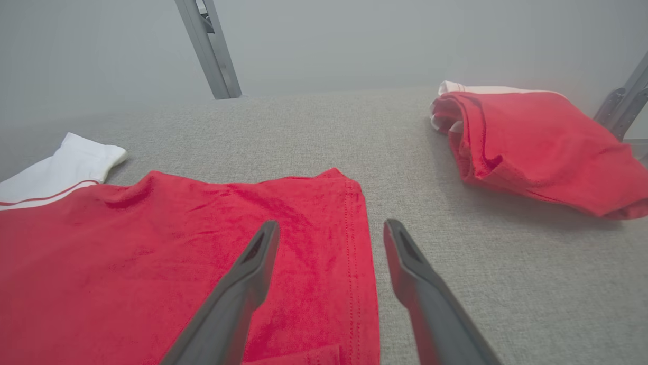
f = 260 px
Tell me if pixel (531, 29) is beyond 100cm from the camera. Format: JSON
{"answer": false}

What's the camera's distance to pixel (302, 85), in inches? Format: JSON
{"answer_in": 26.1}

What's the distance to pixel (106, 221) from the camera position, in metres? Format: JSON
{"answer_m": 0.193}

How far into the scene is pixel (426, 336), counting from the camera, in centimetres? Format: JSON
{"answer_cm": 6.3}

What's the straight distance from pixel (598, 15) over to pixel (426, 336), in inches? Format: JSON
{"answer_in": 31.6}

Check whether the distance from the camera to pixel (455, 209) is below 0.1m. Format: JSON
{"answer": false}

